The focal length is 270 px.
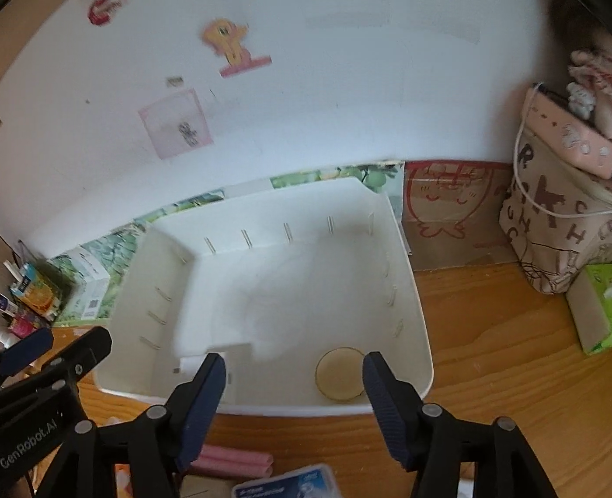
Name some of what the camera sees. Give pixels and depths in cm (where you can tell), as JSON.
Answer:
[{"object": "round tan disc", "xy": [340, 374], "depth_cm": 22.7}, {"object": "patterned bag", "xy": [567, 223]}, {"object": "pink comb", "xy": [236, 457], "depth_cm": 18.3}, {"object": "green tissue pack", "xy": [606, 306]}]

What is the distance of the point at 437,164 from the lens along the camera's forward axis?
29.1 centimetres

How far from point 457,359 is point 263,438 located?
0.689ft

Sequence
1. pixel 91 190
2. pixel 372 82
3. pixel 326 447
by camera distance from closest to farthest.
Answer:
pixel 326 447 < pixel 372 82 < pixel 91 190

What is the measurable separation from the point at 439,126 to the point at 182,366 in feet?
1.254

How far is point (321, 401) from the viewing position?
0.227 metres

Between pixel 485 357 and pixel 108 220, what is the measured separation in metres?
0.528

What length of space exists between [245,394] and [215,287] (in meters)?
0.156

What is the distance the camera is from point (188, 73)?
0.686 feet

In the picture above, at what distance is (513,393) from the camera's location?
18.4cm

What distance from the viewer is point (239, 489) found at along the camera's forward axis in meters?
0.153

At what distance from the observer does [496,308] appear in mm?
252

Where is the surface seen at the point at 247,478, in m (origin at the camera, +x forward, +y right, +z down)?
(0.170, -0.051, 0.201)

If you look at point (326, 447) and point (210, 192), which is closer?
point (326, 447)

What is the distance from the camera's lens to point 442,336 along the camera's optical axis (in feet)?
0.811

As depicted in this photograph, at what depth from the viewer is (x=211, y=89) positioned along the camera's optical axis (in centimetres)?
22.7

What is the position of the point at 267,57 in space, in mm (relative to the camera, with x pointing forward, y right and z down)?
(207, -33, -184)

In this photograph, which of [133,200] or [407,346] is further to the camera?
[133,200]
